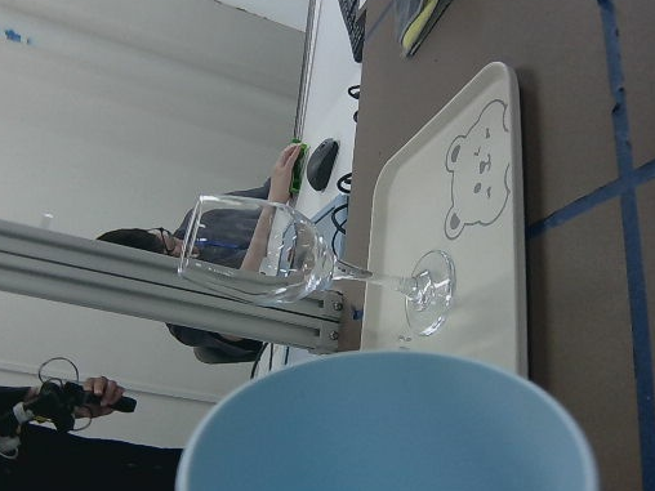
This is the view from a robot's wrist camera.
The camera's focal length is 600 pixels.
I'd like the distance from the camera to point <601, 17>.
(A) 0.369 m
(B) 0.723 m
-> (A)
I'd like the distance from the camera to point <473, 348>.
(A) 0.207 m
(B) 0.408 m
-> (B)
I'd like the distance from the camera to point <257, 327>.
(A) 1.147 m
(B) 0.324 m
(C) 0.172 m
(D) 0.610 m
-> (D)
